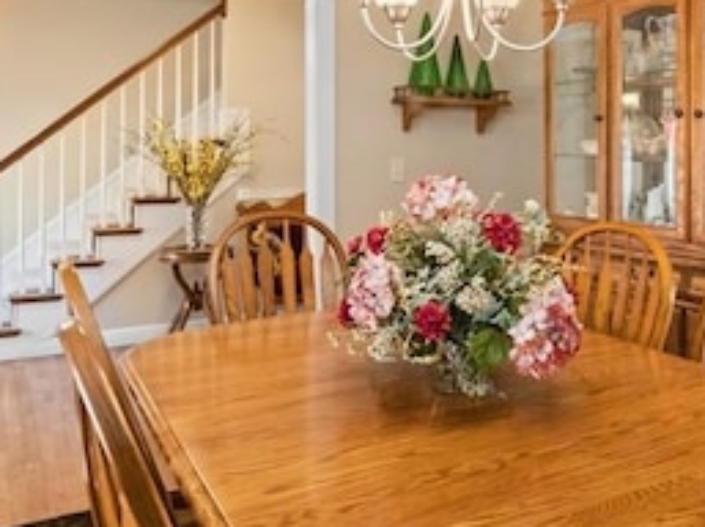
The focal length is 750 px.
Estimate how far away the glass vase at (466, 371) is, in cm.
146.1
